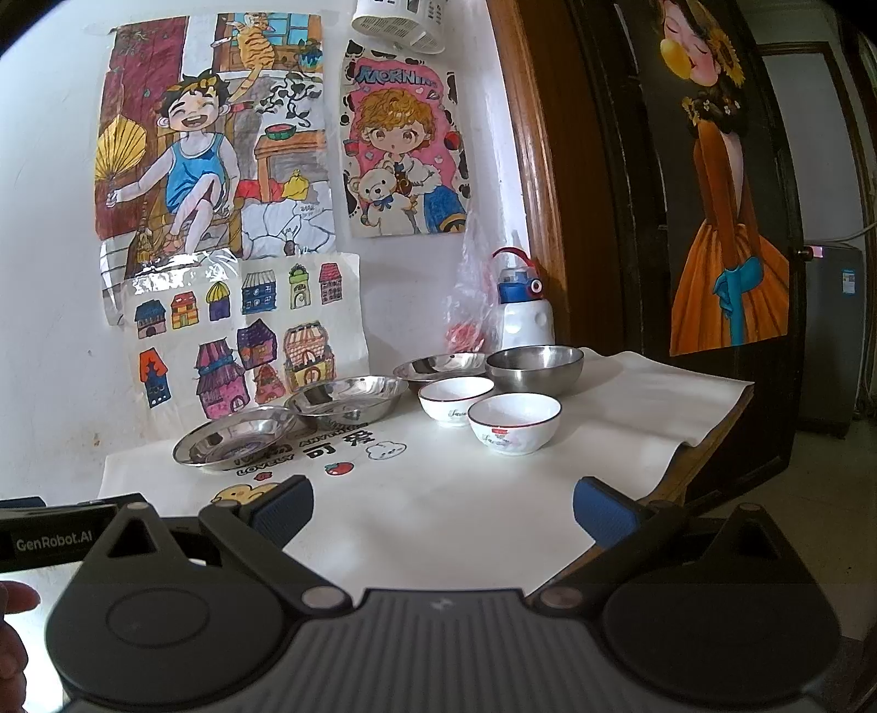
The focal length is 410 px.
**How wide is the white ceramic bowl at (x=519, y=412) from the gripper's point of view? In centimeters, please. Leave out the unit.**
8.0

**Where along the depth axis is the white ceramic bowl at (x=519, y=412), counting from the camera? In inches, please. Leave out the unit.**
16.1

